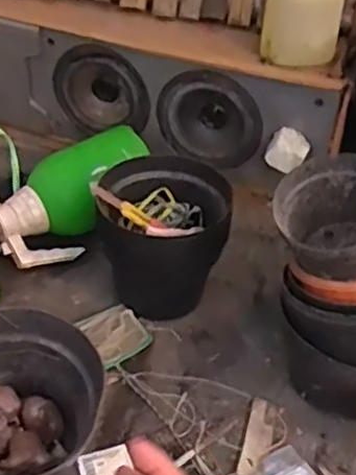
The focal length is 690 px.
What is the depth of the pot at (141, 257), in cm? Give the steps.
Edges: (164, 155), (164, 320)
Real span ≈ 22.4 cm
Apparent span = 320 - 155 = 165 px
Distance from the camera = focal length · real span / apparent span = 690 · 22.4 / 165 = 93.7 cm
